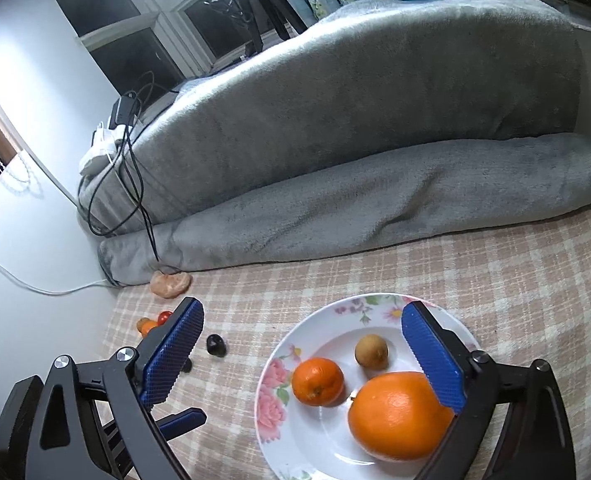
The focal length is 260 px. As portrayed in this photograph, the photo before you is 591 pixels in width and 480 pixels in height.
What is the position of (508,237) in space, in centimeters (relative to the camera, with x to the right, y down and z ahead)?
(20.7, 0.0, 18.5)

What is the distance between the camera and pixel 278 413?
17.4cm

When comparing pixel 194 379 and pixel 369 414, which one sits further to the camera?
pixel 194 379

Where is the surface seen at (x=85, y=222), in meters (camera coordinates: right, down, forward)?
(-0.470, -0.034, 0.428)

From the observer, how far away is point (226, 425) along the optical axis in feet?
0.672

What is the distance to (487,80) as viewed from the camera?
5.39 inches

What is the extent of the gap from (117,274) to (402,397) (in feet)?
1.794

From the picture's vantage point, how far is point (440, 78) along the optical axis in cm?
15.3

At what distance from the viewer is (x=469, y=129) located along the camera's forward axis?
18.2 centimetres

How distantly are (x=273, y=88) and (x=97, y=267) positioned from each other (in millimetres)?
537

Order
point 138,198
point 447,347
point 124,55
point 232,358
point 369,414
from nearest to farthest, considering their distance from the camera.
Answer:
point 447,347 → point 369,414 → point 232,358 → point 138,198 → point 124,55

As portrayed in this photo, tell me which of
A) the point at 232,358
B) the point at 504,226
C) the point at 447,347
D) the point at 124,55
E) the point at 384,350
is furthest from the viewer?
the point at 124,55

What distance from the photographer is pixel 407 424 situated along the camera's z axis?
10.1 centimetres

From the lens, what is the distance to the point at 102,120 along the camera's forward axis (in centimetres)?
45.7

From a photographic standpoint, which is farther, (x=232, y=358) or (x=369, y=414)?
(x=232, y=358)

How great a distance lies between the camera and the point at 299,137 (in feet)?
0.764

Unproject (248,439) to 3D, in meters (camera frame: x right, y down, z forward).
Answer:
(-0.046, 0.193, 0.188)

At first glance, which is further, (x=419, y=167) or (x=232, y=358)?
(x=232, y=358)

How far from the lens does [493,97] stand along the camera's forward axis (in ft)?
0.484

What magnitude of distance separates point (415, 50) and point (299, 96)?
0.357 ft

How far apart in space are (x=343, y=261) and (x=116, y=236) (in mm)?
469

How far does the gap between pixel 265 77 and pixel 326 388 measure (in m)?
0.254

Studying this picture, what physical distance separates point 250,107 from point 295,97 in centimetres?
4.4
